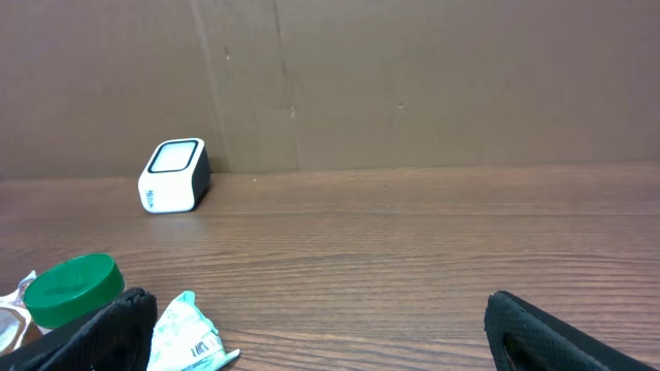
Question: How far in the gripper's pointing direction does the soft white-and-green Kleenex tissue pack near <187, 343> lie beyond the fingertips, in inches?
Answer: 5 inches

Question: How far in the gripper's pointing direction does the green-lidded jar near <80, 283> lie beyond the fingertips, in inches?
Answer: 6 inches

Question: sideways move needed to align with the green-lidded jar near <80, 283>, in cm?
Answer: Left: 20 centimeters

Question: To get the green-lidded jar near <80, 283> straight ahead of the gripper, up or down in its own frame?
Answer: Down

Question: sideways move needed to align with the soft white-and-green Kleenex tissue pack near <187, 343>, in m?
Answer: Left: 0.12 meters

